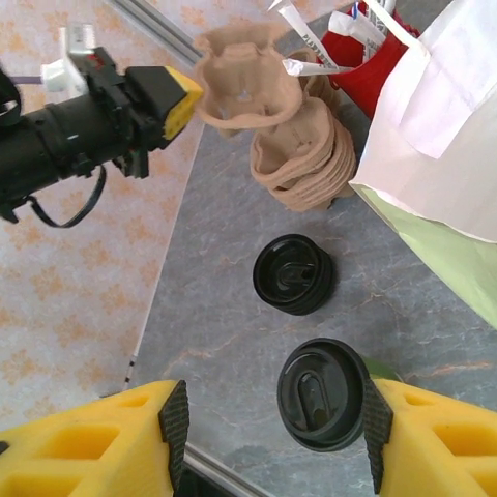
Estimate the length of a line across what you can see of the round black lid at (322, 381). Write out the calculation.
Real size ~ 8.7 cm
Endpoints: (316, 450), (327, 339)
Apparent size = sqrt((327 - 316)**2 + (450 - 339)**2) = 112 px
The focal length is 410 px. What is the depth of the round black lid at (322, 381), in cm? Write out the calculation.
Distance = focal length * real size / apparent size = 410 * 8.7 / 112 = 31.8 cm
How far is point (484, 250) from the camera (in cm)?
14.1
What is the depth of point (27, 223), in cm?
66.7
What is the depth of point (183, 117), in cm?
38.0
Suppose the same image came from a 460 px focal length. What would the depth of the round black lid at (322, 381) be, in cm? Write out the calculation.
Distance = focal length * real size / apparent size = 460 * 8.7 / 112 = 35.7 cm
